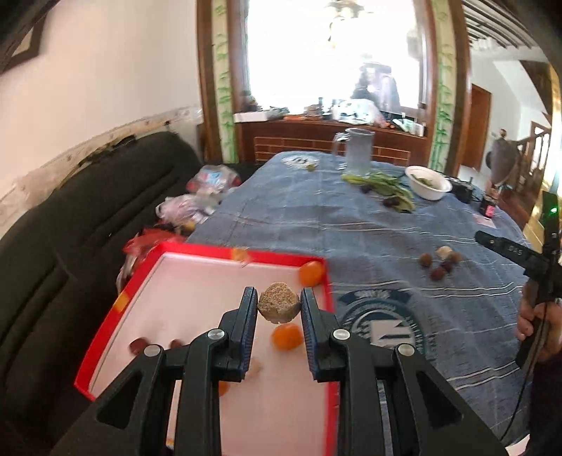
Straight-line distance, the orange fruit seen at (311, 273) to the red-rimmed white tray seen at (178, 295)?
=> 0.179 m
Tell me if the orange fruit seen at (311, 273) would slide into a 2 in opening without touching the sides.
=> yes
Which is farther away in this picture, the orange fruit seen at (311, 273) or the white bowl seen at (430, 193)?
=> the white bowl
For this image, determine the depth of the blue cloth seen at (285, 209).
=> 0.454 m
